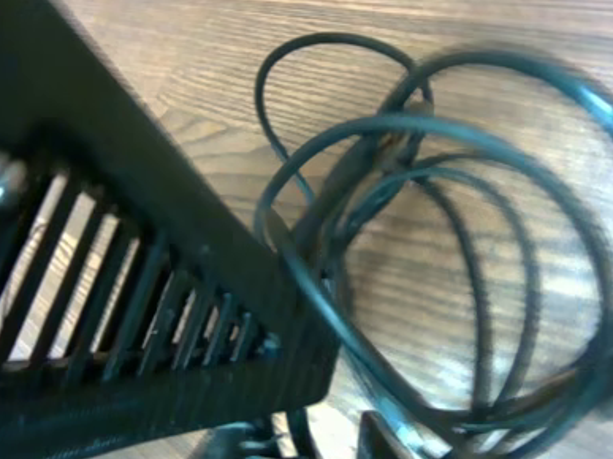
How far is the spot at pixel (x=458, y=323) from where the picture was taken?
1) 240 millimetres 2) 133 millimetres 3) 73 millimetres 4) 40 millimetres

1)

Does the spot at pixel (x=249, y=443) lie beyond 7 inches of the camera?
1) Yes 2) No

2)

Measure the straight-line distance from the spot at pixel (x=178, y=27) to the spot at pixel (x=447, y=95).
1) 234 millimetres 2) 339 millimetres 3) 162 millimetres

1)

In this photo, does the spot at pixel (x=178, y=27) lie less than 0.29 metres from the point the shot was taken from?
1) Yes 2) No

2)

